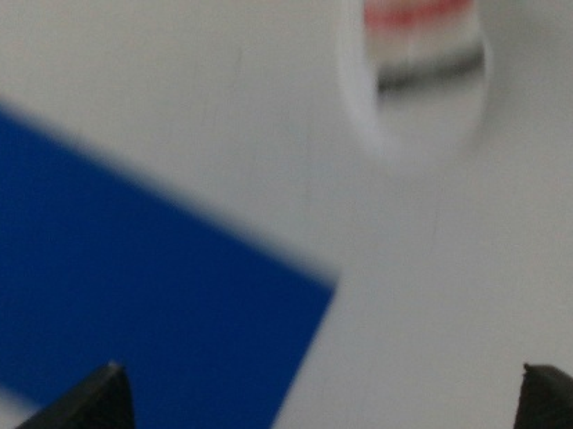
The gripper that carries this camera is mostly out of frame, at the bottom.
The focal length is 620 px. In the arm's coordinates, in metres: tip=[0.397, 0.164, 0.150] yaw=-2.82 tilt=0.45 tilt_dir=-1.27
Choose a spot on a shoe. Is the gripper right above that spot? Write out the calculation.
Shoe: pixel (417, 57)
Where the gripper would land: (301, 363)
Offset right in the image ≈ 0.041 m
Offset up in the image ≈ 0.110 m
Image right, in the arm's axes = (cos(yaw), sin(yaw)) = (cos(-2.82), sin(-2.82)) = (-0.949, -0.316)
Image up, in the arm's axes = (-sin(yaw), cos(yaw)) = (0.316, -0.949)
Move = offset right * image right + offset up * image up = 0.041 * (-0.949, -0.316) + 0.110 * (0.316, -0.949) = (-0.004, -0.117) m
New position = tip + move = (0.397, 0.164) + (-0.004, -0.117) = (0.393, 0.047) m
Distance to move = sqrt((-0.004)^2 + (-0.117)^2) = 0.117 m
Lined up (within 0.02 m)? 0.117 >= 0.02, so no
